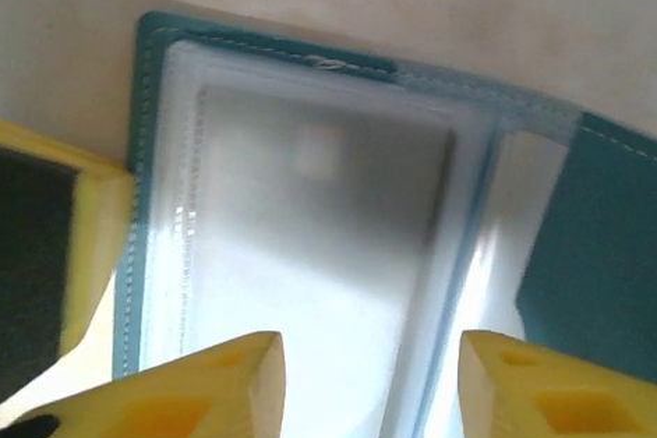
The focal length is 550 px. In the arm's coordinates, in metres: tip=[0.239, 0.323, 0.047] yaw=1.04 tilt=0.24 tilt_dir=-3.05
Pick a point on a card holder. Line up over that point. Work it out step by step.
Card holder: pixel (345, 200)
Where the gripper would land: (389, 277)
Error right in the picture: about -0.010 m
Error up in the picture: about 0.016 m
Picture right, in the arm's axes = (cos(yaw), sin(yaw)) = (cos(1.04), sin(1.04)) = (0.506, 0.862)
Picture up, in the arm's axes = (-sin(yaw), cos(yaw)) = (-0.862, 0.506)
Move = error right * picture right + error up * picture up = -0.010 * (0.506, 0.862) + 0.016 * (-0.862, 0.506) = (-0.019, -0.001) m
Target = tip + move = (0.239, 0.323) + (-0.019, -0.001) = (0.220, 0.322) m
Length of the move = sqrt((-0.019)^2 + (-0.001)^2) = 0.019 m
Lined up to begin with (within 0.02 m)? 0.019 < 0.02, so yes
